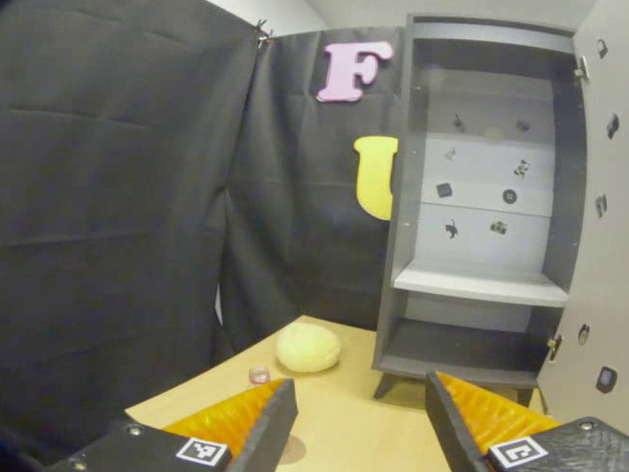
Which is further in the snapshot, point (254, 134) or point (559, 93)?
point (254, 134)

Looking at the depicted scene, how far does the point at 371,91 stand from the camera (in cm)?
103.5

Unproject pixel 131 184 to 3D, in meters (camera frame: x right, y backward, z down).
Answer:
(-0.648, -0.924, -0.196)

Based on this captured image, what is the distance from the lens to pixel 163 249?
3.431 ft

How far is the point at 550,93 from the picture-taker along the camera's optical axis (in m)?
0.60

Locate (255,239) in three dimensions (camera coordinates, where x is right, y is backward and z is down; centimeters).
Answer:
(-24.1, -122.0, 1.8)

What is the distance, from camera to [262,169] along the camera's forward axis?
1.18 meters

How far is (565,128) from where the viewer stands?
519 millimetres

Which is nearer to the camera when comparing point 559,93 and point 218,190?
point 559,93

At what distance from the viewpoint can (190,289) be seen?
114.0cm

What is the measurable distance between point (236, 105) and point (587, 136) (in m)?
1.26

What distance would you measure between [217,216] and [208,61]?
77.4cm

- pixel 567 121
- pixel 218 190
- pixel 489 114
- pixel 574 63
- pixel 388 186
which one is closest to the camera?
pixel 574 63

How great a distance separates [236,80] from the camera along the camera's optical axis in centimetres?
118.8

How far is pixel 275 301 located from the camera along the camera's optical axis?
120.5cm

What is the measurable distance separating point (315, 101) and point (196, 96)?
49.4cm

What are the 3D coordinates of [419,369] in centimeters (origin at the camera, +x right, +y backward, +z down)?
(21.9, -58.2, 33.3)

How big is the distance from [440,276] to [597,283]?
14.02 inches

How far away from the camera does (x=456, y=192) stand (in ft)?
2.54

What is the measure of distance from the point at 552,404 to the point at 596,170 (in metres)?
0.49

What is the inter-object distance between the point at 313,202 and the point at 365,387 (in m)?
0.73

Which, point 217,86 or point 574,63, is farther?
point 217,86

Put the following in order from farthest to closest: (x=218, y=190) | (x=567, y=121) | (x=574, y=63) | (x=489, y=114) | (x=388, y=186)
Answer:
(x=218, y=190)
(x=388, y=186)
(x=489, y=114)
(x=567, y=121)
(x=574, y=63)
